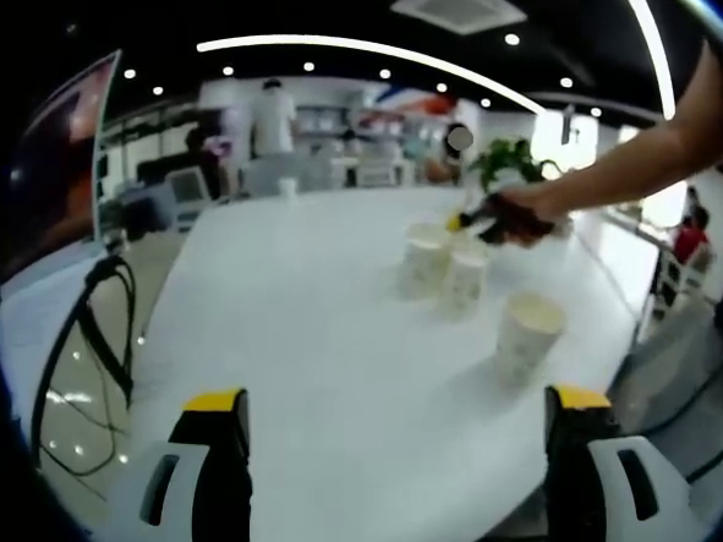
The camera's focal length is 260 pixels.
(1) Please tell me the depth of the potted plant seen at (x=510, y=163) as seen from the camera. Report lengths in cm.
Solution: 71.5 cm
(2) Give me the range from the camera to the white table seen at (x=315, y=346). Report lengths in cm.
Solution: 30.4 cm
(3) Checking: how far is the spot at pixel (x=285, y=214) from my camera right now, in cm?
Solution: 82.6 cm
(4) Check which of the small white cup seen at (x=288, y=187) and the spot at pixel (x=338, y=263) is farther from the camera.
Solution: the small white cup seen at (x=288, y=187)
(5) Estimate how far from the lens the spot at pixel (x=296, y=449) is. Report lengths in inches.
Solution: 7.3 in
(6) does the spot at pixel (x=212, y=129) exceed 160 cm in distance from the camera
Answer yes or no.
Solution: yes
